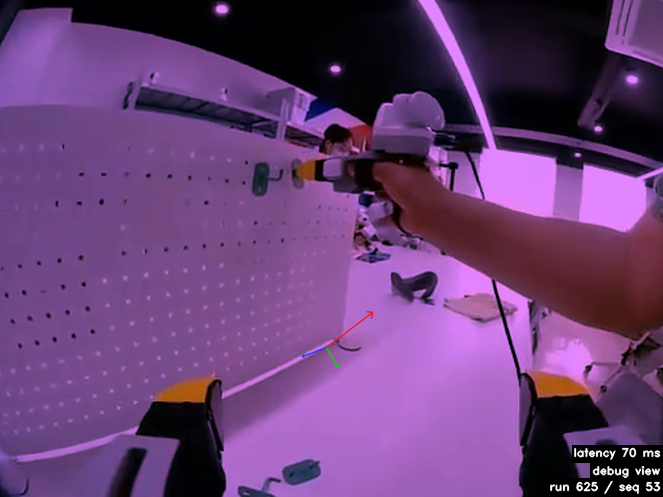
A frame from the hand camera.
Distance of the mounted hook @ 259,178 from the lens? Roughly 349 millimetres from the viewpoint.
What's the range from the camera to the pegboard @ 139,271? Approximately 242 millimetres.
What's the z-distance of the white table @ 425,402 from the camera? Estimated at 379 millimetres.
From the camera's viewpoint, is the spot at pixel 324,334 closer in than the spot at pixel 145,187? no
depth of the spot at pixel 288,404 364 millimetres.
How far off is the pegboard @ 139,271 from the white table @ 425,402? ~441 millimetres
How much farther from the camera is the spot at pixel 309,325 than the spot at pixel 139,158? 280 millimetres.
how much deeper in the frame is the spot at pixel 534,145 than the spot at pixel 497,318 The gap is 3385 millimetres.
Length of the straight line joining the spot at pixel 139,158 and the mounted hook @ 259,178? Just about 165 millimetres.
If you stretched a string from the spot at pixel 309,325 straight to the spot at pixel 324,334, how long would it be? Roughly 65 millimetres in a straight line.
